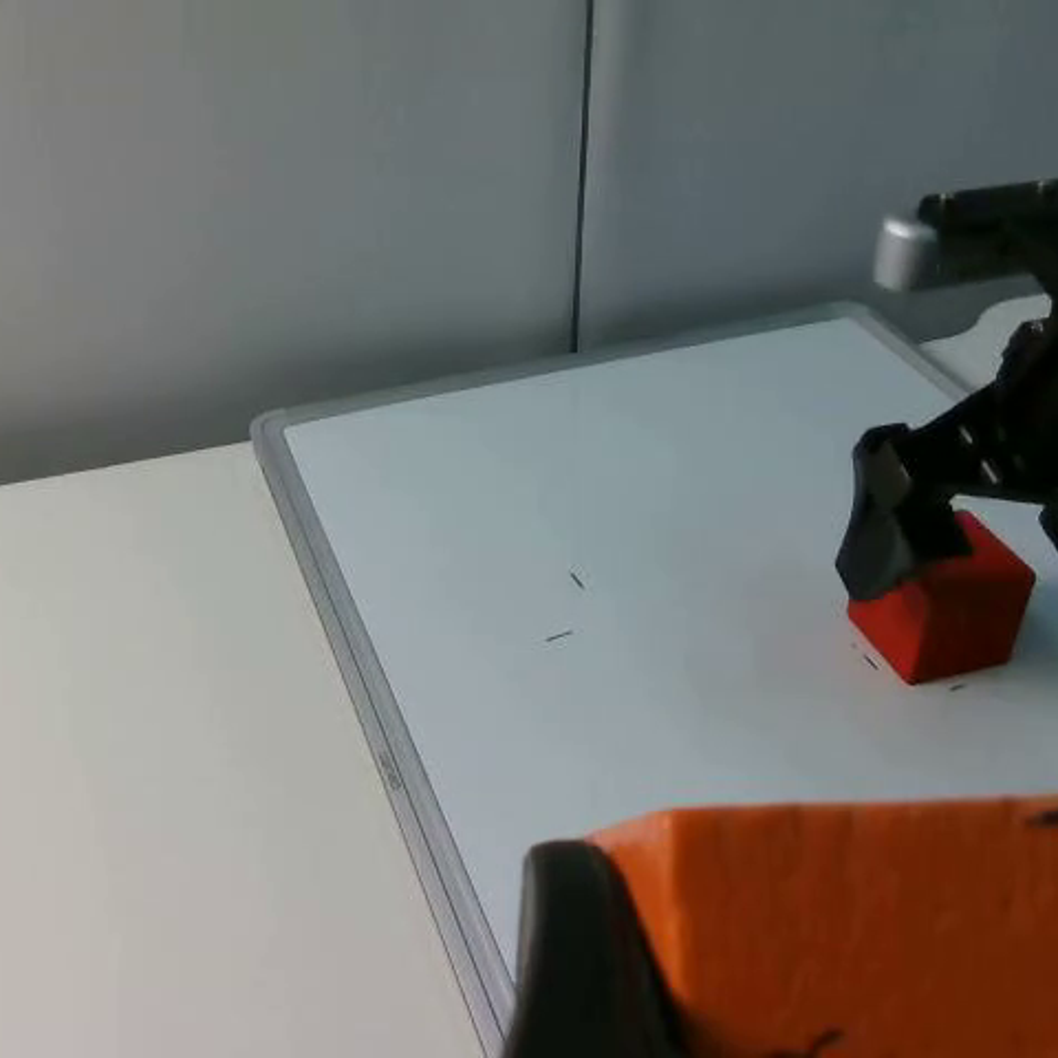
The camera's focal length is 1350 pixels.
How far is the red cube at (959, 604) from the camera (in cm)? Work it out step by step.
Real span ~ 6.8 cm
Endpoints: (891, 663), (1017, 556)
Span in pixels = sqrt((1017 - 891)**2 + (663 - 556)**2) = 165 px
Distance = focal length * real span / span in pixels = 1350 * 6.8 / 165 = 55.6 cm
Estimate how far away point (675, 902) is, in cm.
10.9
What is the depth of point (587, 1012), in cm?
8.4
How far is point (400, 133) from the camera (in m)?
0.733
